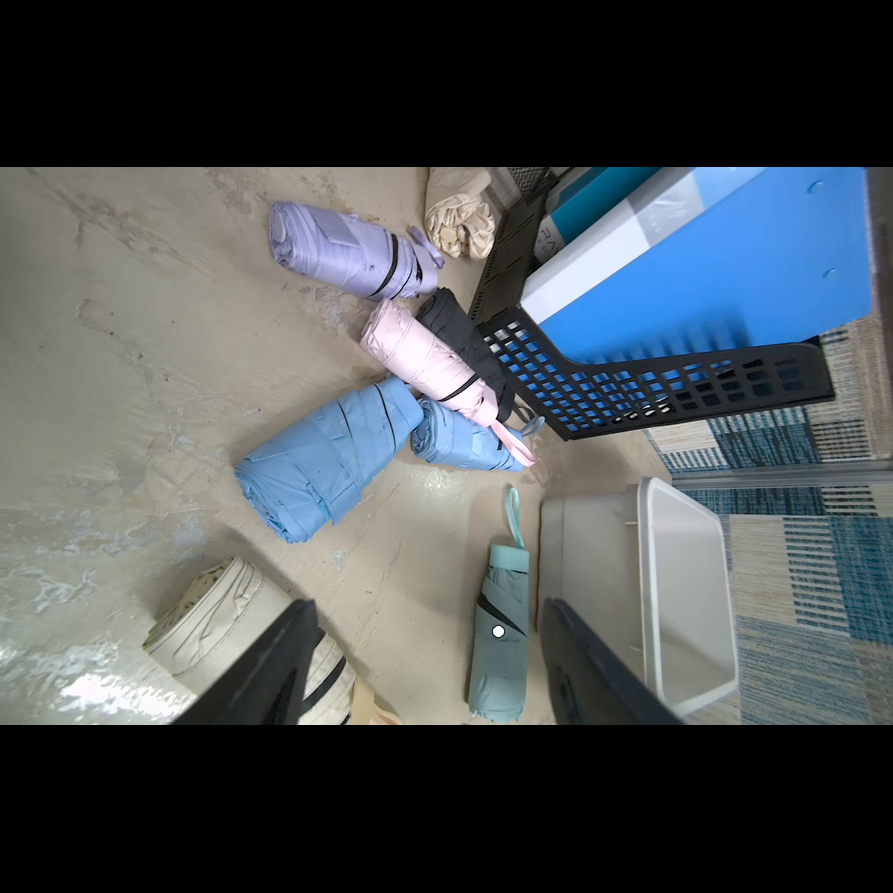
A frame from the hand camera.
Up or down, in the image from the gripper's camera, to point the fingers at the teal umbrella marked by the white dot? Down
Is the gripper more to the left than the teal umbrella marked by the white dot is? Yes
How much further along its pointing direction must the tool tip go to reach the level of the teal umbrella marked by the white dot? 145mm
